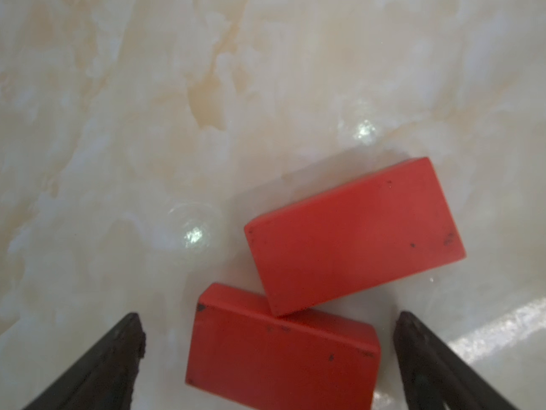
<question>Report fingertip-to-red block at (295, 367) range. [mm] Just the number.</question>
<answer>13</answer>
